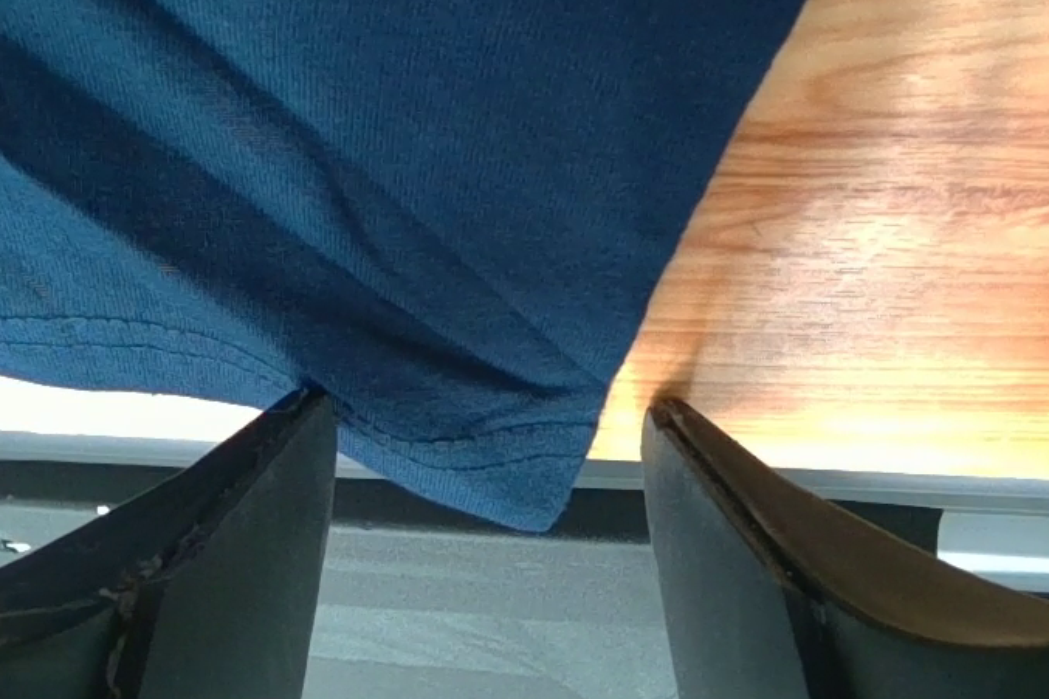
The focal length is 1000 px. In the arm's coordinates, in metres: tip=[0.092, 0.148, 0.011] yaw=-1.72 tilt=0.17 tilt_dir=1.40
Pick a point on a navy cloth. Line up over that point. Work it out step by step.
Navy cloth: at (147, 65)
Spot straight below the gripper: (485, 412)
Offset right in the picture ≈ -0.036 m
Offset up in the picture ≈ 0.059 m
Picture right, in the arm's axes = (cos(yaw), sin(yaw)) = (cos(-1.72), sin(-1.72)) = (-0.149, -0.989)
Picture up, in the arm's axes = (-sin(yaw), cos(yaw)) = (0.989, -0.149)
Move = offset right · picture right + offset up · picture up = -0.036 · (-0.149, -0.989) + 0.059 · (0.989, -0.149) = (0.064, 0.027) m
Goal = tip + move = (0.092, 0.148) + (0.064, 0.027) = (0.156, 0.175) m
Length of the move = √(0.064² + 0.027²) = 0.069 m
Lined up to begin with (within 0.02 m)? 0.069 ≥ 0.02, so no
